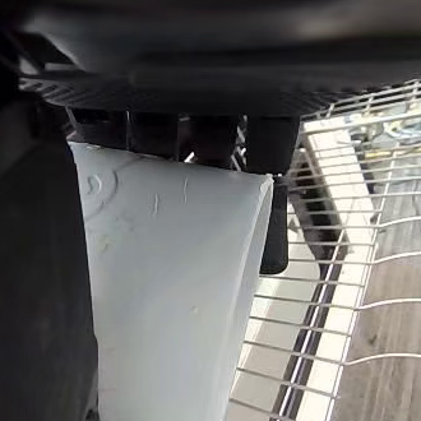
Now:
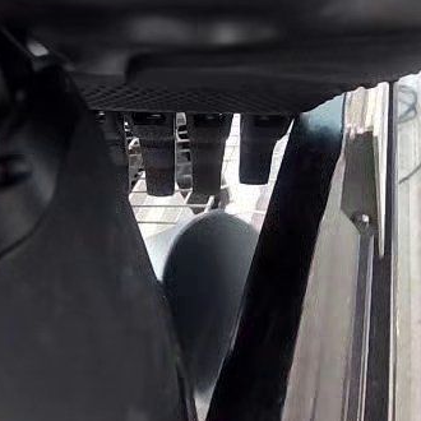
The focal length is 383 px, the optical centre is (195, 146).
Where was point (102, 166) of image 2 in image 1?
on the gripper
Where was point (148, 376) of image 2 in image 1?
on the gripper
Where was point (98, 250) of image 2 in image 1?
on the gripper
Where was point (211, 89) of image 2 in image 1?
on the gripper
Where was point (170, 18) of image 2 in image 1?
on the gripper
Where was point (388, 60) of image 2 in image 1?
on the gripper
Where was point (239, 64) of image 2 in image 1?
on the gripper
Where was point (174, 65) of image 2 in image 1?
on the gripper
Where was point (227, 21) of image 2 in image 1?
on the gripper
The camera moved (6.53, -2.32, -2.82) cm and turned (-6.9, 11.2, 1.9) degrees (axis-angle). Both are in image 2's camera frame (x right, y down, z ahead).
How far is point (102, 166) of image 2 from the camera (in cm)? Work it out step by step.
Match in image 1: it moves with the camera, so can't triangulate
Estimated depth ≈ 6.3 cm
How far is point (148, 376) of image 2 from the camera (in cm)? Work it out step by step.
Match in image 1: it moves with the camera, so can't triangulate
Estimated depth ≈ 6.7 cm
